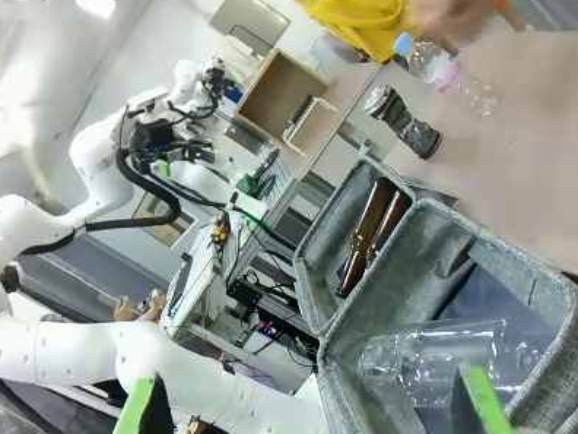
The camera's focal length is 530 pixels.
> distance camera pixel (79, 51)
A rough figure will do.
4.2m
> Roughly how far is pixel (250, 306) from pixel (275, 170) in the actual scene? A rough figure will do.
0.7m
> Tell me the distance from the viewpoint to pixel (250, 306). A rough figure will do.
2.5m
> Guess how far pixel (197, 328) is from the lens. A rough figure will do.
2.4m
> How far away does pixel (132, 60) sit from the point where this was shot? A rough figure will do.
5.4m
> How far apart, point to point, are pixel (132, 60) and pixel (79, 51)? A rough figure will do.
1.2m
